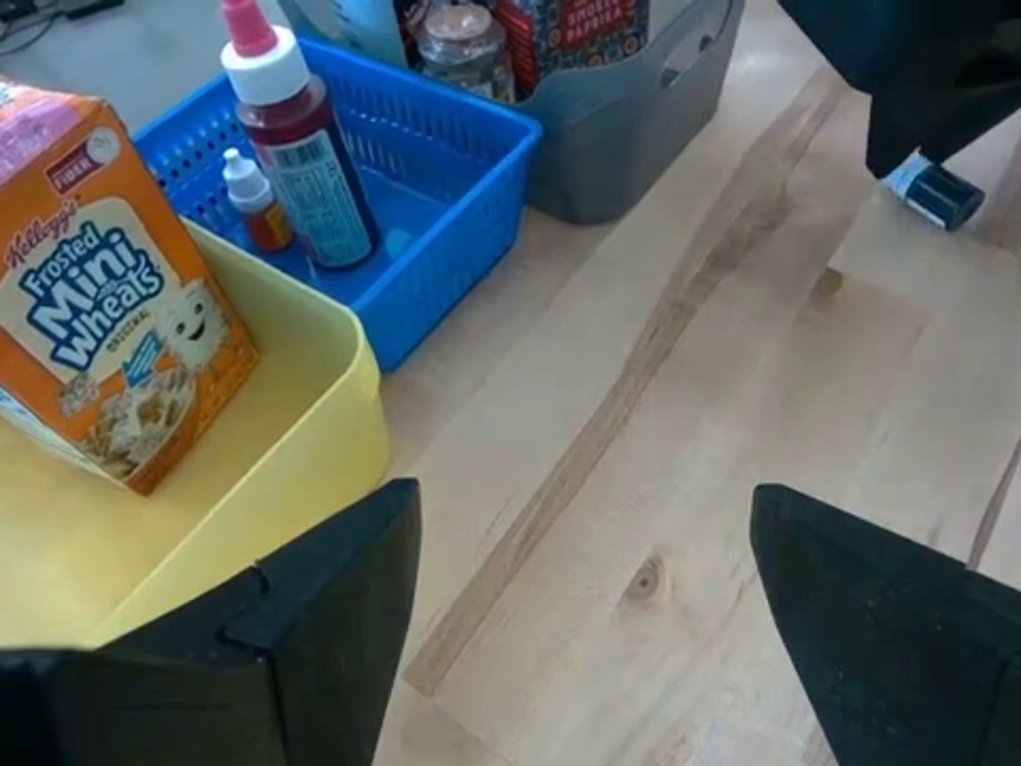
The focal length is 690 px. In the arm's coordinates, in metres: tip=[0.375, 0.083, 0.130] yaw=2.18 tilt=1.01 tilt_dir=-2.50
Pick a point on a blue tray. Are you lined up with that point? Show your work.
Blue tray: pixel (445, 158)
Where the gripper would land if lowered vertically: (581, 701)
Gap right in the image ~ -0.049 m
Gap up in the image ~ 0.212 m
Image right, in the arm's axes = (cos(yaw), sin(yaw)) = (cos(2.18), sin(2.18)) = (-0.572, 0.820)
Image up, in the arm's axes = (-sin(yaw), cos(yaw)) = (-0.820, -0.572)
Move = gap right * image right + gap up * image up = -0.049 * (-0.572, 0.820) + 0.212 * (-0.820, -0.572) = (-0.146, -0.161) m
New position = tip + move = (0.375, 0.083) + (-0.146, -0.161) = (0.229, -0.078) m
Length of the move = sqrt((-0.146)**2 + (-0.161)**2) = 0.217 m
Lined up (within 0.02 m)? 0.217 >= 0.02, so no
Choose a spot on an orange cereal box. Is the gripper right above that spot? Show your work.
Orange cereal box: pixel (73, 309)
Where the gripper would land if lowered vertically: (581, 701)
Gap right in the image ~ -0.145 m
Gap up in the image ~ 0.089 m
Image right, in the arm's axes = (cos(yaw), sin(yaw)) = (cos(2.18), sin(2.18)) = (-0.572, 0.820)
Image up, in the arm's axes = (-sin(yaw), cos(yaw)) = (-0.820, -0.572)
Move = gap right * image right + gap up * image up = -0.145 * (-0.572, 0.820) + 0.089 * (-0.820, -0.572) = (0.010, -0.170) m
New position = tip + move = (0.375, 0.083) + (0.010, -0.170) = (0.385, -0.087) m
Length of the move = sqrt(0.010**2 + (-0.170)**2) = 0.170 m
Lined up (within 0.02 m)? 0.170 >= 0.02, so no
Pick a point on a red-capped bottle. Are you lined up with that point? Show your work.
Red-capped bottle: pixel (292, 145)
Where the gripper would land if lowered vertically: (581, 701)
Gap right in the image ~ -0.099 m
Gap up in the image ~ 0.176 m
Image right, in the arm's axes = (cos(yaw), sin(yaw)) = (cos(2.18), sin(2.18)) = (-0.572, 0.820)
Image up, in the arm's axes = (-sin(yaw), cos(yaw)) = (-0.820, -0.572)
Move = gap right * image right + gap up * image up = -0.099 * (-0.572, 0.820) + 0.176 * (-0.820, -0.572) = (-0.088, -0.182) m
New position = tip + move = (0.375, 0.083) + (-0.088, -0.182) = (0.287, -0.099) m
Length of the move = sqrt((-0.088)**2 + (-0.182)**2) = 0.202 m
Lined up (within 0.02 m)? 0.202 >= 0.02, so no
